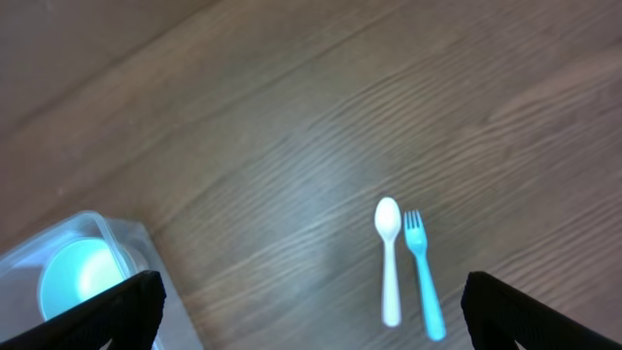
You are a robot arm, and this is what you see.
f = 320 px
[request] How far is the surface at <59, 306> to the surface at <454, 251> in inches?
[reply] 19.9 inches
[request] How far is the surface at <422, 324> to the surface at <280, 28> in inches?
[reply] 18.0 inches
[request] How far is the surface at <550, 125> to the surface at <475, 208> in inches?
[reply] 5.8 inches
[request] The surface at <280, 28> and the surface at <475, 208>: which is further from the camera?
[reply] the surface at <280, 28>
